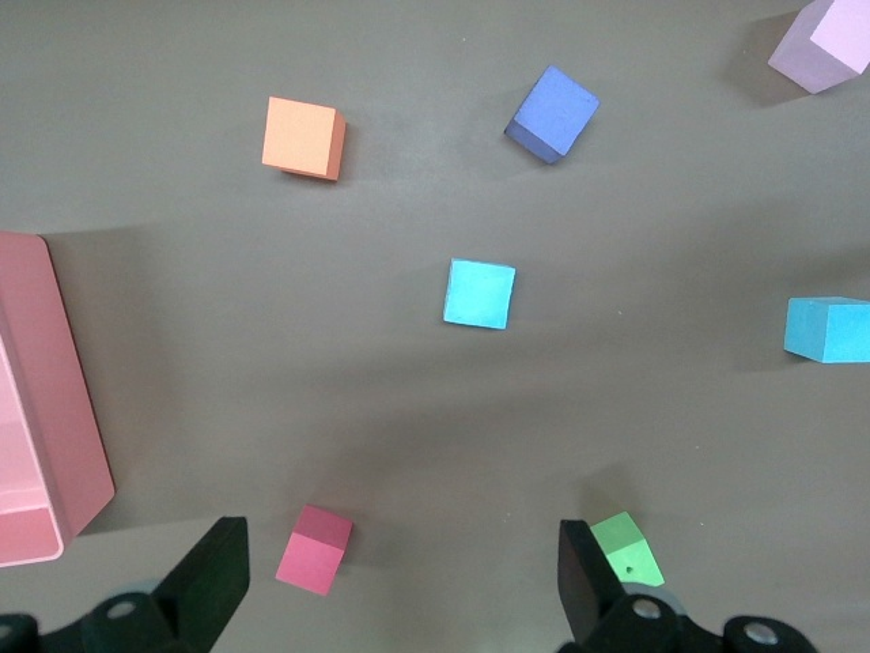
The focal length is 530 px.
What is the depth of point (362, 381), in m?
0.58
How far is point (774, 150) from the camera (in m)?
0.55
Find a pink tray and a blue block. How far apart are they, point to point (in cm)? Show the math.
Pink tray: at (56, 479), depth ≈ 50.3 cm
Blue block: at (558, 109), depth ≈ 47.5 cm
Gap across the image ≈ 58.7 cm
Depth gap = 50.3 − 47.5 = 2.8 cm
Straight-line distance = √(gap across the image² + depth gap²) = √(58.7² + 2.8²) = 58.8 cm
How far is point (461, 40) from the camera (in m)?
0.52
